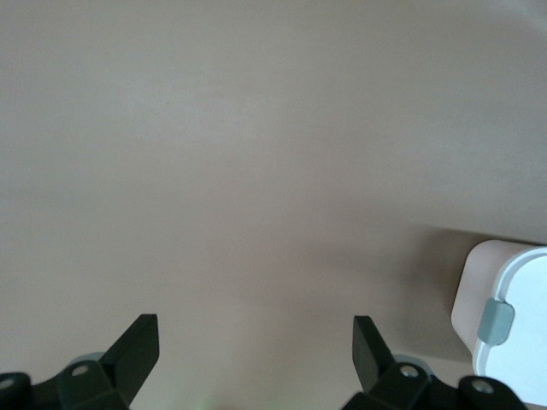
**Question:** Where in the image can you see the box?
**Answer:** (513, 325)

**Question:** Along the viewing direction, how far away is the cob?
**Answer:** I don't see any cob in this image.

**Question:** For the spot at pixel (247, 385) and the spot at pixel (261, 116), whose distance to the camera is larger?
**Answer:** The spot at pixel (247, 385).

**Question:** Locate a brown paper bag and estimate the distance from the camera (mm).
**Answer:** This photo doesn't show any brown paper bag.

